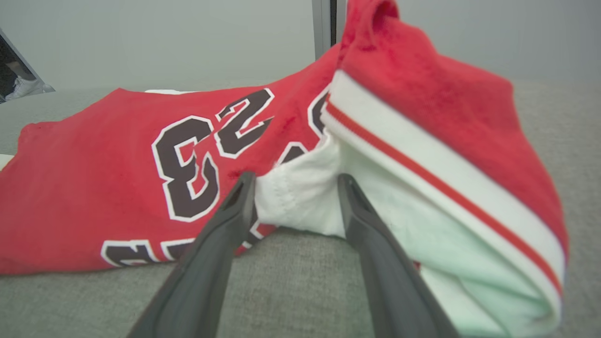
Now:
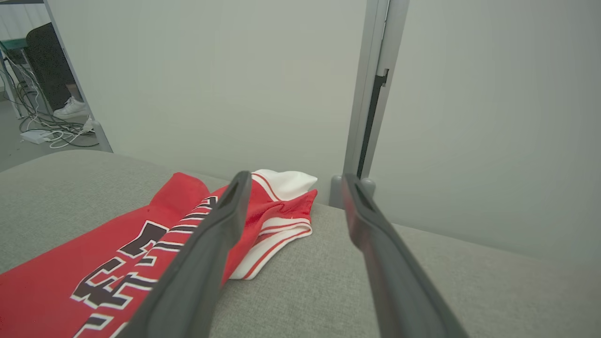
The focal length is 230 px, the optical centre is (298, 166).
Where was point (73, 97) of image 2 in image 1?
[20, 77]
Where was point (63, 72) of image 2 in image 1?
[0, 52]
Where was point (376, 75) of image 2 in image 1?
out of view
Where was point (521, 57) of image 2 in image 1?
out of view
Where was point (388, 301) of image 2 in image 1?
on the gripper
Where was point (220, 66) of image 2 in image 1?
out of view
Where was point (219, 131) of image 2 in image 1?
[175, 55]
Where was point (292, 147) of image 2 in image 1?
[256, 50]
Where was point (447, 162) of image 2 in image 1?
[424, 25]
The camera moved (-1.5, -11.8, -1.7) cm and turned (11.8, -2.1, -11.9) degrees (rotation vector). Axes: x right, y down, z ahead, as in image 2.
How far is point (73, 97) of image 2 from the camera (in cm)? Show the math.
In image 1: (20, 77)
Lens distortion: too large to triangulate
Depth ≈ 140.8 cm
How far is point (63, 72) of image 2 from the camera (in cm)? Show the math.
In image 1: (0, 52)
Lens distortion: too large to triangulate
Depth ≈ 134.0 cm
